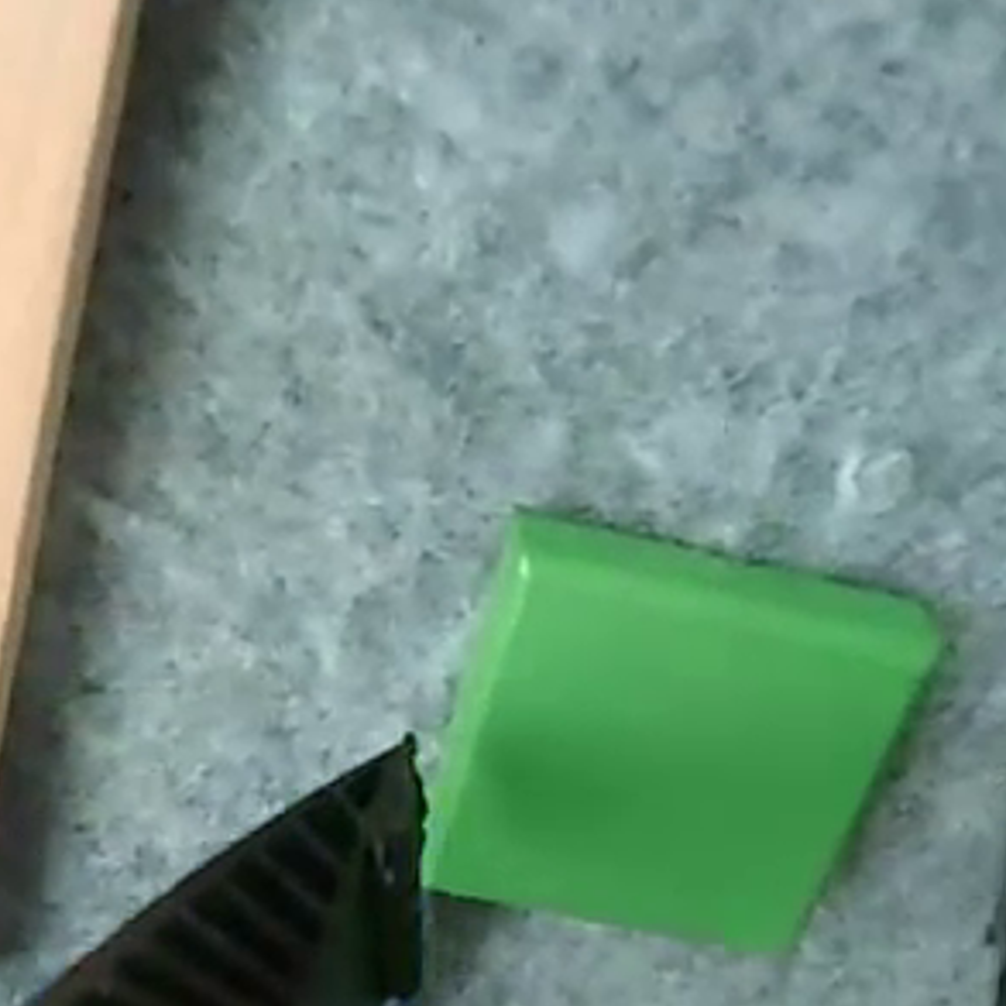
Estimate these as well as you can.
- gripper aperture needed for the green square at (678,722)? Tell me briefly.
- roughly 1.4 inches
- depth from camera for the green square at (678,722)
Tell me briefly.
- It's about 4.9 inches away.
